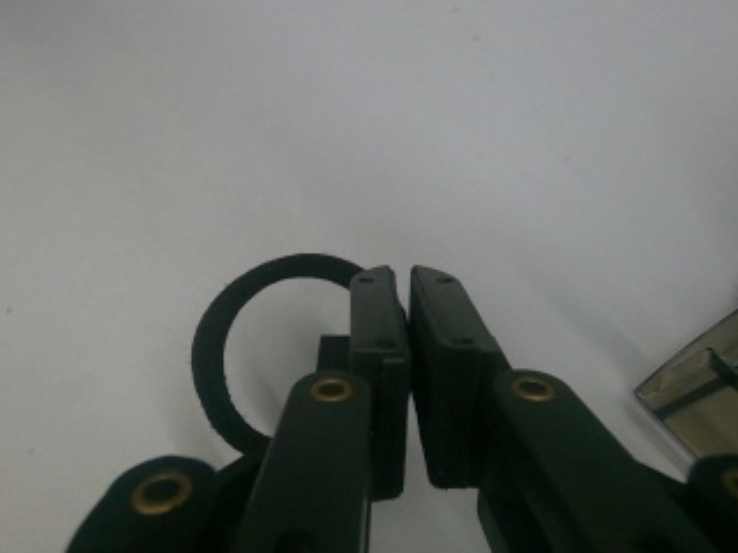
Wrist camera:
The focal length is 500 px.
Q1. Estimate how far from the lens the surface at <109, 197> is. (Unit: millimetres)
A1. About 150 millimetres

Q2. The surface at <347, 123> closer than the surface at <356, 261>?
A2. Nope

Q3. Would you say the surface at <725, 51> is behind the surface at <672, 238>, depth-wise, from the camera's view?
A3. Yep

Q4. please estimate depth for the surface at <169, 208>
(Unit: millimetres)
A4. About 149 millimetres

